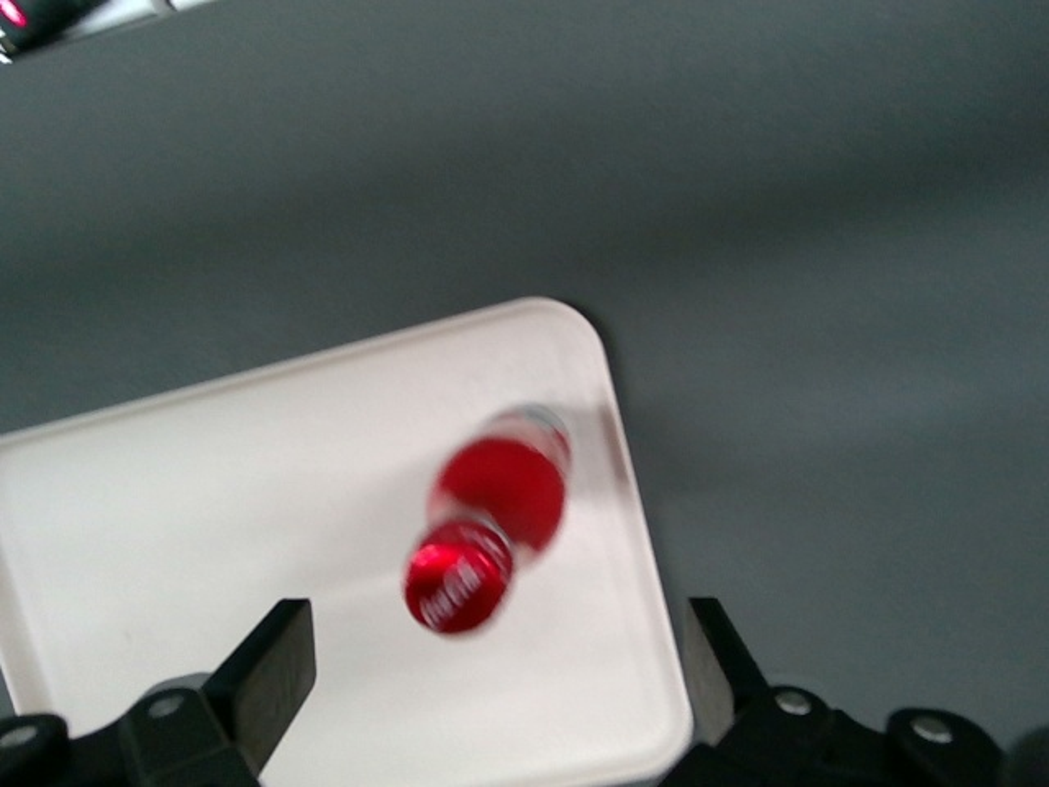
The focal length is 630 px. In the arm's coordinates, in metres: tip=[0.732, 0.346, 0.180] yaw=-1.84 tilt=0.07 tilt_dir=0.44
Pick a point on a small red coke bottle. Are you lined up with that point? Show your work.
Small red coke bottle: at (446, 586)
Where the gripper would land: (509, 551)
Offset right in the picture ~ -0.018 m
Offset up in the picture ~ -0.008 m
Picture right, in the arm's axes = (cos(yaw), sin(yaw)) = (cos(-1.84), sin(-1.84)) = (-0.266, -0.964)
Picture up, in the arm's axes = (-sin(yaw), cos(yaw)) = (0.964, -0.266)
Move = offset right * picture right + offset up * picture up = -0.018 * (-0.266, -0.964) + (-0.008) * (0.964, -0.266) = (-0.003, 0.019) m
New position = tip + move = (0.732, 0.346) + (-0.003, 0.019) = (0.729, 0.365) m
Distance to move = sqrt((-0.003)**2 + 0.019**2) = 0.019 m
Lined up (within 0.02 m)? 0.019 < 0.02, so yes
